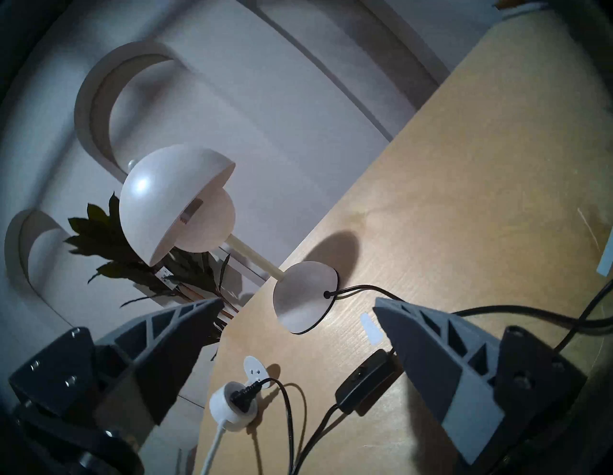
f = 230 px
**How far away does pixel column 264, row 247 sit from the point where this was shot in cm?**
175.2 centimetres

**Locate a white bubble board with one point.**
white bubble board not found

